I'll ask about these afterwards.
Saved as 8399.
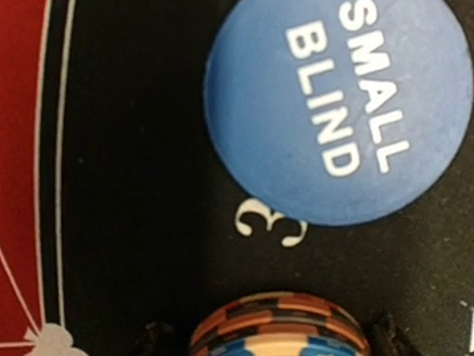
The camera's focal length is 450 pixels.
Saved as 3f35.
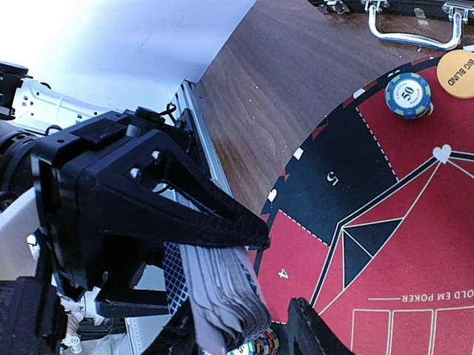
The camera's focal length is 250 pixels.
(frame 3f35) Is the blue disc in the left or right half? right
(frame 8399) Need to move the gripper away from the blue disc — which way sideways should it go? left
